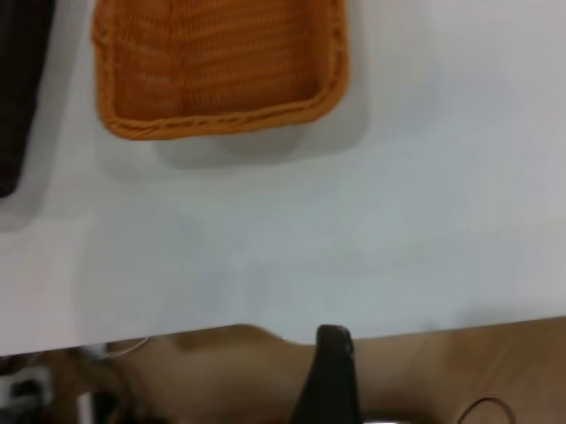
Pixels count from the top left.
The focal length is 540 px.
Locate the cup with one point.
I don't see any cup in this image.
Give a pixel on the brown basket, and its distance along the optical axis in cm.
(217, 66), 50.3 cm
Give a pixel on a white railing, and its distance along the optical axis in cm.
I don't see a white railing.
